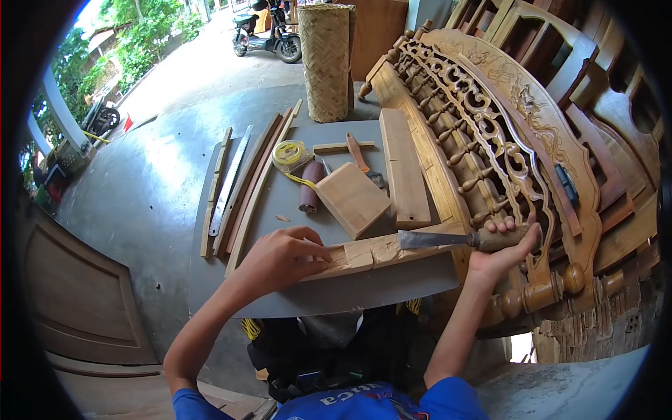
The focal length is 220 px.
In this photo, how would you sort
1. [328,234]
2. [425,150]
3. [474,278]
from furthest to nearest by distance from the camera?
[425,150]
[328,234]
[474,278]

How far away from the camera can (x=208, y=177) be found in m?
0.387

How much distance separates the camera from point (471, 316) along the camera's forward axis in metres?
0.247

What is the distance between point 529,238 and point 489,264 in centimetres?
6.7

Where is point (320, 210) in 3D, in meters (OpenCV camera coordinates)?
(-0.043, -0.007, 0.361)

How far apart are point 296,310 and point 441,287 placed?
0.228 meters

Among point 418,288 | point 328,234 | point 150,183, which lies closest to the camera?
point 418,288

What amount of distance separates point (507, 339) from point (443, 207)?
76.1 centimetres

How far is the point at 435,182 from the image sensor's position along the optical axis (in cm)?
66.1

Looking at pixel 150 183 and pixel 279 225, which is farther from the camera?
pixel 150 183

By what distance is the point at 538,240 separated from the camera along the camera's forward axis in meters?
0.199

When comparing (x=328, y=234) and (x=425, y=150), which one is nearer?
(x=328, y=234)

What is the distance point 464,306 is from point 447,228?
12.4 centimetres

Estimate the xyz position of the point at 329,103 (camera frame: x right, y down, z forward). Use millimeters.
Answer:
(-91, -611, 1072)

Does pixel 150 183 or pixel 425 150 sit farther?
pixel 150 183

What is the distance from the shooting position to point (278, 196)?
0.377 m

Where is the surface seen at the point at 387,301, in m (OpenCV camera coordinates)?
(0.062, 0.129, 0.299)

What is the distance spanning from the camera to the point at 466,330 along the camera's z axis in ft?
0.819

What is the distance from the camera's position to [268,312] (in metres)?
0.281

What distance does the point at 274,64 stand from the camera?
2.036m

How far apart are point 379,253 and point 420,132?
2.056 ft

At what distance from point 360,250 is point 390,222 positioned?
0.092 m

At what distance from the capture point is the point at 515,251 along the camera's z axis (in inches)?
8.29
